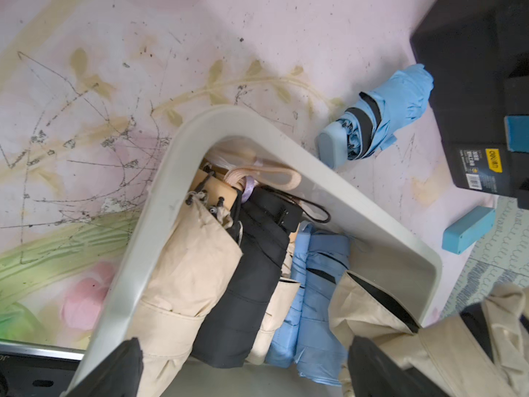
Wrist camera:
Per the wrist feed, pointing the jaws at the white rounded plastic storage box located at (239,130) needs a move up.
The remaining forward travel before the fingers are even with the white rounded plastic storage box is 58 millimeters.
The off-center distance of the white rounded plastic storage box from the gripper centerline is 3 millimeters to the left.
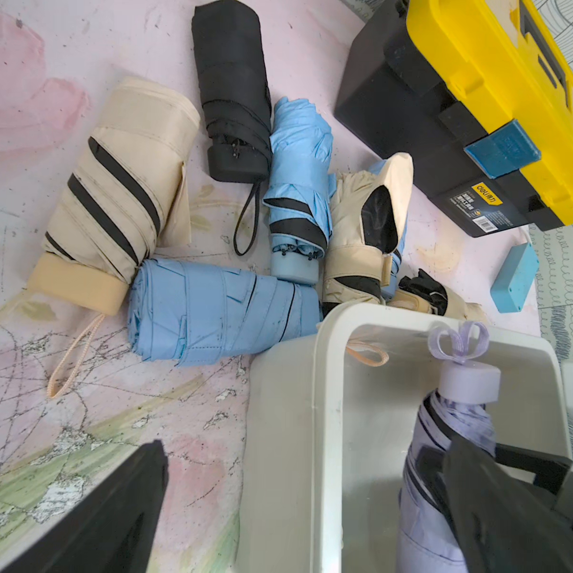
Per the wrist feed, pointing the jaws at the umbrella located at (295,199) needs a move up.
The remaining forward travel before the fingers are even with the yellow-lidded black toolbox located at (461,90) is 307 millimeters.
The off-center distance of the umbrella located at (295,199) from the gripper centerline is 10 millimeters to the left.
